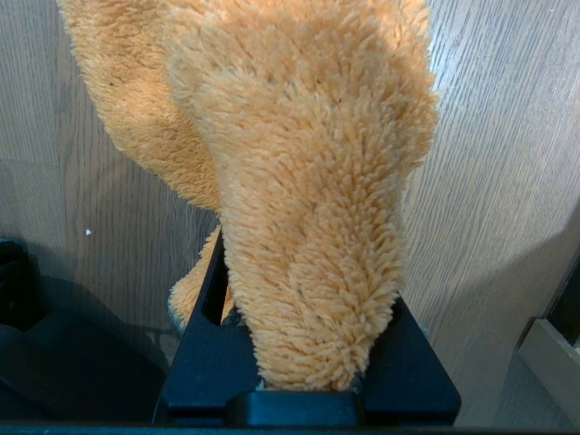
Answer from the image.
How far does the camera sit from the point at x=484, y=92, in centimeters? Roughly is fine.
around 43 centimeters
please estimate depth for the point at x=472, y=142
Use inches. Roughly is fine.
around 18 inches
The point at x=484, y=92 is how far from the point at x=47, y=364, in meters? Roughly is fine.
around 0.51 meters
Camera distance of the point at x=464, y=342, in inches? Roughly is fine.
around 22 inches
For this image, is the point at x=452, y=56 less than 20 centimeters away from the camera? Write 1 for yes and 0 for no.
0
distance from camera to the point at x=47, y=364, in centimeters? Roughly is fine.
around 33 centimeters
